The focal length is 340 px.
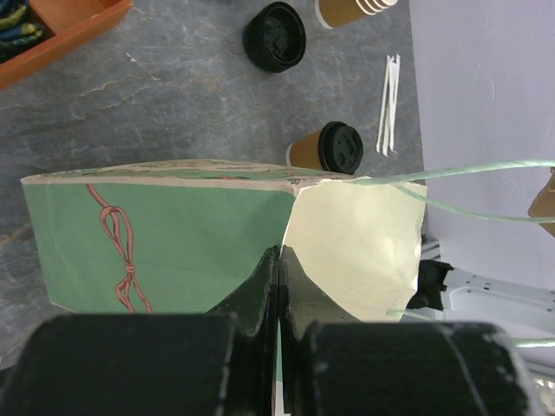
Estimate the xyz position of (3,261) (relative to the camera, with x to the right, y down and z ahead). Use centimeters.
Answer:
(-26.4, 4.9, 31.8)

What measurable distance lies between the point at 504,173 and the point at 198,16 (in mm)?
742

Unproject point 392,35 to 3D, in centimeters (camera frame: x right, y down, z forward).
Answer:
(26.6, -42.0, 81.6)

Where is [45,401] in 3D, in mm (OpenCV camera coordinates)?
(-20, 16, 29)

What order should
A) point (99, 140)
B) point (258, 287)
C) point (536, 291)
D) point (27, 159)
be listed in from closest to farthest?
point (258, 287) → point (27, 159) → point (99, 140) → point (536, 291)

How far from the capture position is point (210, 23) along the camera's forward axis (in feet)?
1.567

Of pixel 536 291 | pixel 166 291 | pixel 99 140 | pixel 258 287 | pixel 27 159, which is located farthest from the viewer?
pixel 536 291

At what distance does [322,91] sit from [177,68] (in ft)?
0.941

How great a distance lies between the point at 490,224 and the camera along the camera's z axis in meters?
0.836

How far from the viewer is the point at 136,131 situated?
0.404m

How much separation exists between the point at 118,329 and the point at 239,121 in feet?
1.626

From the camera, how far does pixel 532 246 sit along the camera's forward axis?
2.547 ft

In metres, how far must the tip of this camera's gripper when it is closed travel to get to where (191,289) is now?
0.069

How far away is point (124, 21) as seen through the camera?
39.9cm

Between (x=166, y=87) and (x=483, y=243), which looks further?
(x=483, y=243)

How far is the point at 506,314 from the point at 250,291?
60.4 cm

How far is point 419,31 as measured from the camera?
2.976 feet

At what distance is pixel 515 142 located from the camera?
2.530ft

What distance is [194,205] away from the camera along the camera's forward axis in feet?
0.568

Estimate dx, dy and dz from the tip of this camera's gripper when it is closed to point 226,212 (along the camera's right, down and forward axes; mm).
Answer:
(-25, -17, 13)

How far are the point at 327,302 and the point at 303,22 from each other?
0.636m

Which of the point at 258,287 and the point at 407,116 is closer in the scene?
the point at 258,287

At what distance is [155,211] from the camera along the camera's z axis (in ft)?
0.624

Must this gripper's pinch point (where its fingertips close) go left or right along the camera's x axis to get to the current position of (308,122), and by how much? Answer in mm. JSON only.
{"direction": "right", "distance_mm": 47}

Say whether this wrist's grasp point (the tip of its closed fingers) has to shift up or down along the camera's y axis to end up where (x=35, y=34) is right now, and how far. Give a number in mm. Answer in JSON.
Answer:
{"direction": "up", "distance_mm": 174}

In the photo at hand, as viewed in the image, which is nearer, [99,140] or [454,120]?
[99,140]

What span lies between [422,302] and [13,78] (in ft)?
2.243
